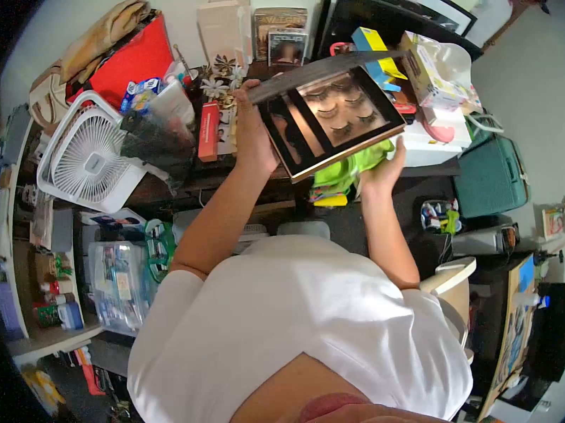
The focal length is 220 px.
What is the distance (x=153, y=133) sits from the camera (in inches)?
16.11

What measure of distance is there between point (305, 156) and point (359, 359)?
0.227 meters

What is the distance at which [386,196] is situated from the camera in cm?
32.1

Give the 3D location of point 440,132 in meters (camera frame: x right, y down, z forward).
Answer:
(0.394, -0.201, 0.412)

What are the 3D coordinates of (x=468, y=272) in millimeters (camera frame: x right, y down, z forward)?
(797, 283, 660)

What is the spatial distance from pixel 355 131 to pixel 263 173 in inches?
5.29

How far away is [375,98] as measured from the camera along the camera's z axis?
0.801 feet

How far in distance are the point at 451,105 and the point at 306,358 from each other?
558 mm

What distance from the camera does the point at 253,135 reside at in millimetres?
255

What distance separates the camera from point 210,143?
19.47 inches

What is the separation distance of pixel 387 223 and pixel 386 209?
2.2 cm

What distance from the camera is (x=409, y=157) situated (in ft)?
1.880

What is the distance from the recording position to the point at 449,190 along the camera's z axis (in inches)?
51.19

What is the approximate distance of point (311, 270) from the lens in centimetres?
24.0

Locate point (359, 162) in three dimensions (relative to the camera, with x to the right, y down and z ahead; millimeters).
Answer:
(113, -73, 301)

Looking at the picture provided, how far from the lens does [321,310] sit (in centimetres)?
20.6

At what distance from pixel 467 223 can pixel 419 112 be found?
4.842ft
